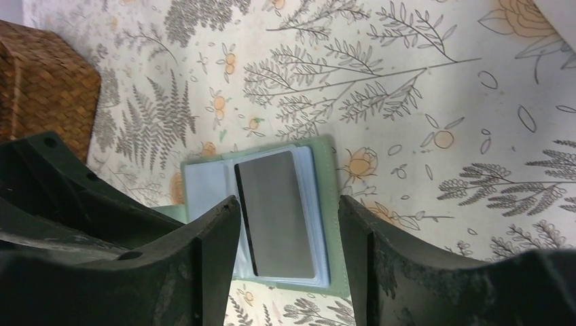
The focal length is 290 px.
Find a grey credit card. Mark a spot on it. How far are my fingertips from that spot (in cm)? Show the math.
Where the fingertips would meet: at (289, 202), depth ≈ 14.9 cm
Grey credit card: at (270, 200), depth ≈ 20.9 cm
Ahead = object depth − fingertip depth = 20.9 − 14.9 = 6.0 cm
Right of the fingertips ≈ -1.4 cm
Down from the fingertips ≈ 0.6 cm
Straight-line distance = √(ahead² + right² + down²) = √(6.0² + (-1.4)² + 0.6²) = 6.2 cm
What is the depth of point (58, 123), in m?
0.352
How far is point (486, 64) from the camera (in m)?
0.139
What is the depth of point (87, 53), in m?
0.386
